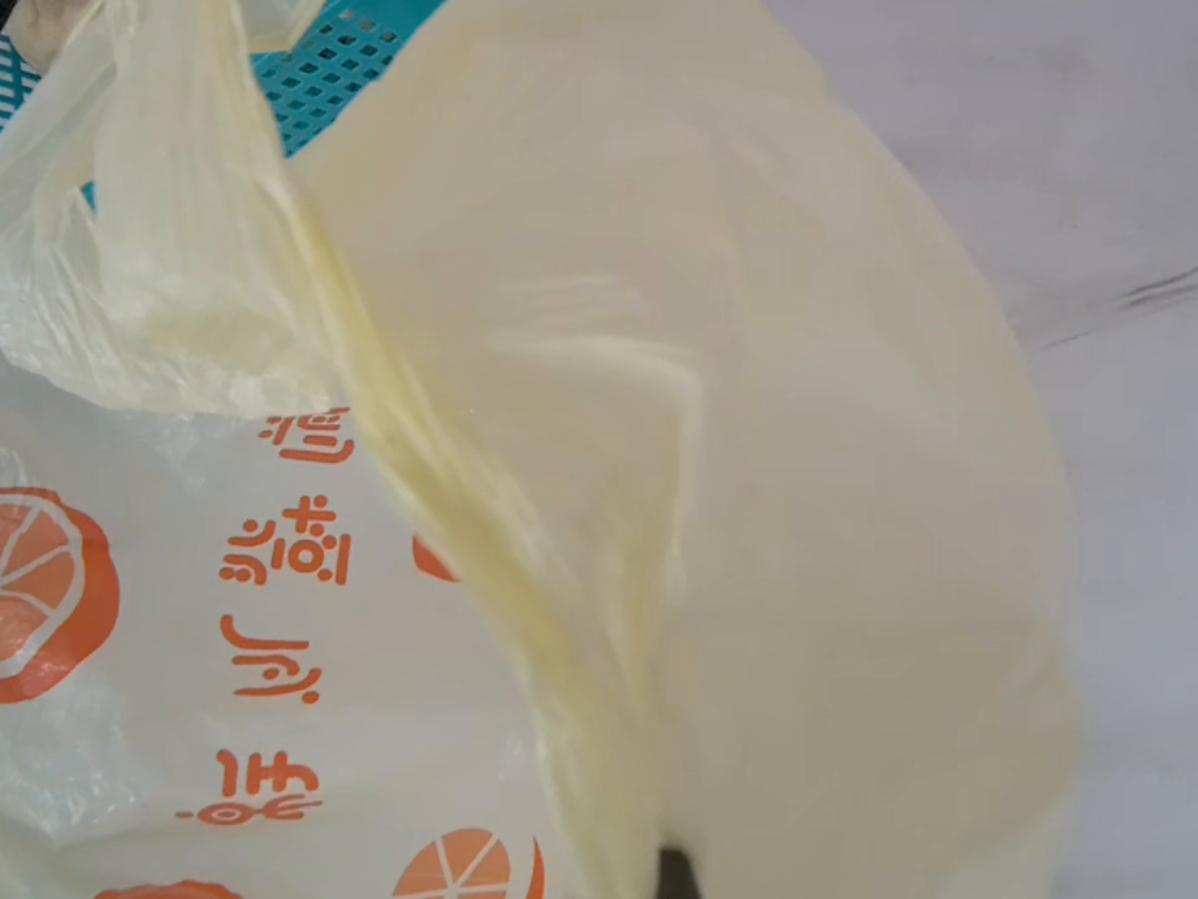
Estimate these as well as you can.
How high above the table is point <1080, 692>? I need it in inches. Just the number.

0.0

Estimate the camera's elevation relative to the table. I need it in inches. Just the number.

12.1

